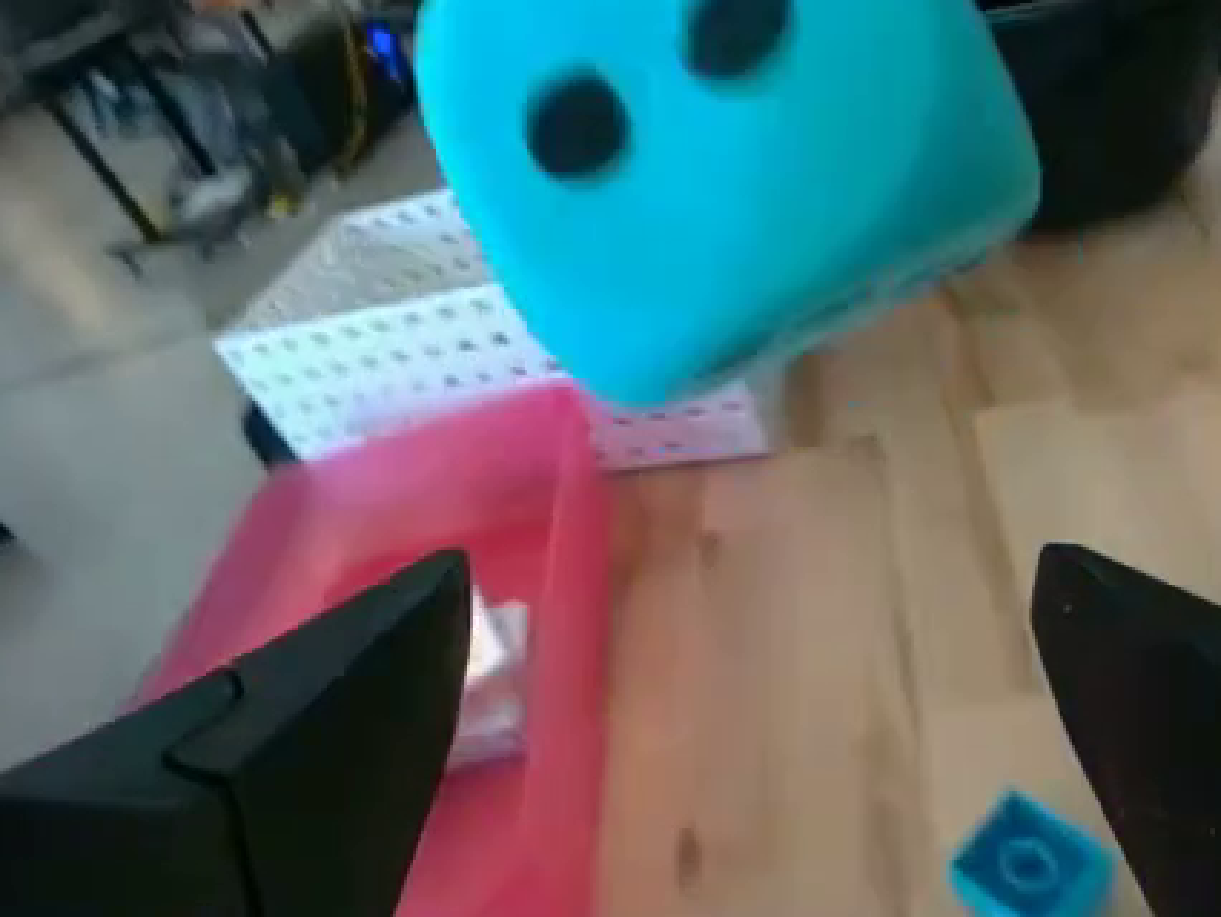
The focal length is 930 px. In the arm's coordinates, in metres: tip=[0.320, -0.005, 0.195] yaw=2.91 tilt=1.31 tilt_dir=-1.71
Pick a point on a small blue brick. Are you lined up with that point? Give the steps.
Small blue brick: pixel (1030, 869)
Spot straight below the gripper: below the image
Error right in the image ~ 0.026 m
Error up in the image ~ 0.057 m
Image right, in the arm's axes = (cos(yaw), sin(yaw)) = (cos(2.91), sin(2.91)) = (-0.973, 0.230)
Image up, in the arm's axes = (-sin(yaw), cos(yaw)) = (-0.230, -0.973)
Move = error right * image right + error up * image up = 0.026 * (-0.973, 0.230) + 0.057 * (-0.230, -0.973) = (-0.038, -0.049) m
Target = tip + move = (0.320, -0.005) + (-0.038, -0.049) = (0.282, -0.054) m
Length of the move = sqrt((-0.038)**2 + (-0.049)**2) = 0.062 m
Lined up (within 0.02 m)? 0.062 >= 0.02, so no
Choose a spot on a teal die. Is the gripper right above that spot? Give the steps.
Teal die: pixel (726, 121)
Spot straight below the gripper: below the image
Error right in the image ~ 0.010 m
Error up in the image ~ 0.054 m
Image right, in the arm's axes = (cos(yaw), sin(yaw)) = (cos(2.91), sin(2.91)) = (-0.973, 0.230)
Image up, in the arm's axes = (-sin(yaw), cos(yaw)) = (-0.230, -0.973)
Move = error right * image right + error up * image up = 0.010 * (-0.973, 0.230) + 0.054 * (-0.230, -0.973) = (-0.022, -0.050) m
Target = tip + move = (0.320, -0.005) + (-0.022, -0.050) = (0.298, -0.055) m
Length of the move = sqrt((-0.022)**2 + (-0.050)**2) = 0.055 m
Lined up (within 0.02 m)? 0.055 >= 0.02, so no
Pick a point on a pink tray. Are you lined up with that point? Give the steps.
Pink tray: pixel (477, 482)
Spot straight below the gripper: below the image
Error right in the image ~ -0.185 m
Error up in the image ~ 0.296 m
Image right, in the arm's axes = (cos(yaw), sin(yaw)) = (cos(2.91), sin(2.91)) = (-0.973, 0.230)
Image up, in the arm's axes = (-sin(yaw), cos(yaw)) = (-0.230, -0.973)
Move = error right * image right + error up * image up = -0.185 * (-0.973, 0.230) + 0.296 * (-0.230, -0.973) = (0.112, -0.331) m
Target = tip + move = (0.320, -0.005) + (0.112, -0.331) = (0.432, -0.336) m
Length of the move = sqrt(0.112**2 + (-0.331)**2) = 0.349 m
Lined up (within 0.02 m)? 0.349 >= 0.02, so no
